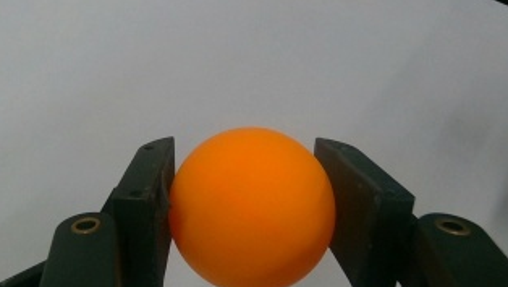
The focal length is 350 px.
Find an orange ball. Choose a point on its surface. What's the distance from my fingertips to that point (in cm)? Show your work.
Where the fingertips would meet: pixel (240, 168), depth: about 11.2 cm
Orange ball: pixel (253, 213), depth: about 8.0 cm
Forward = object depth - fingertip depth = 8.0 - 11.2 = -3.2 cm
Right of the fingertips: about 0.0 cm
Down from the fingertips: about 1.0 cm
Total distance = sqrt(forward^2 + right^2 + down^2) = sqrt((-3.2)^2 + 0.0^2 + 1.0^2) = 3.4 cm
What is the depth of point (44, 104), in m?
0.228
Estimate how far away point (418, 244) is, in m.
0.071
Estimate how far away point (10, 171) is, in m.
0.202
